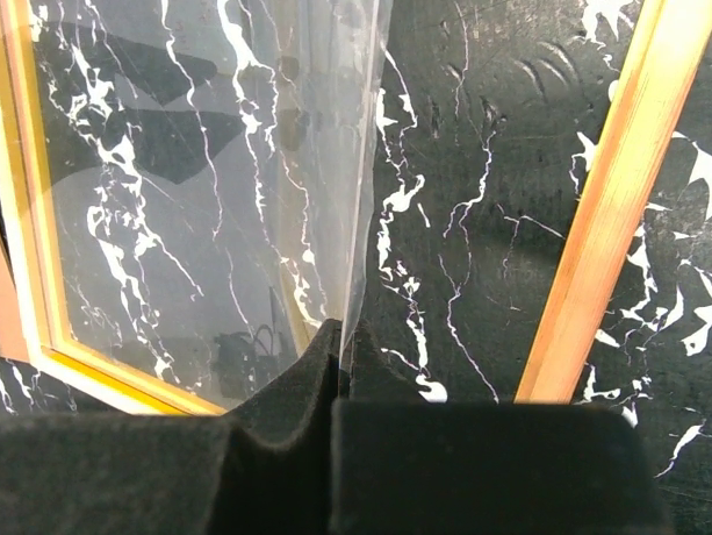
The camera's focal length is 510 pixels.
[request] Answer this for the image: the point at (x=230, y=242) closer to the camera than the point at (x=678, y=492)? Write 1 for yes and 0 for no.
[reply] 0
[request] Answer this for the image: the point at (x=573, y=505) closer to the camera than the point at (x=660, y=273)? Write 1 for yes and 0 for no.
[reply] 1
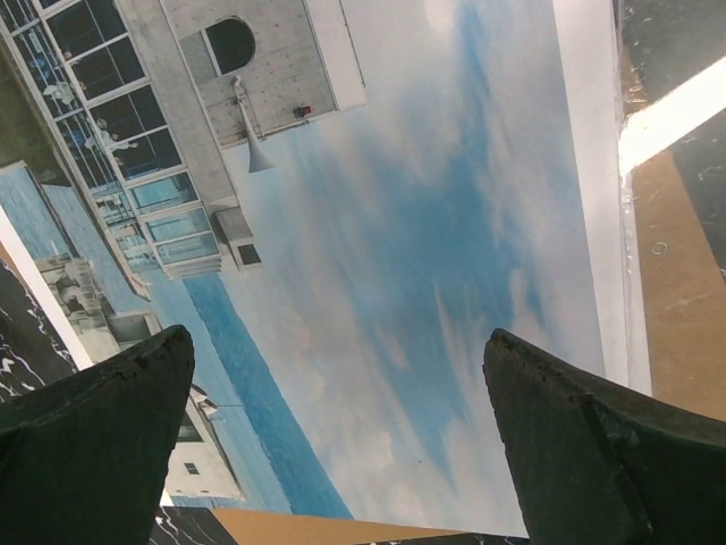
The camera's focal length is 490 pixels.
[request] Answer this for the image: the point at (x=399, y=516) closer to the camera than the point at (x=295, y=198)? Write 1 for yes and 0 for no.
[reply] 0
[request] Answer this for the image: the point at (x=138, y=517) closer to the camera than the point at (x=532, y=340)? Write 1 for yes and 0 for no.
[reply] 1
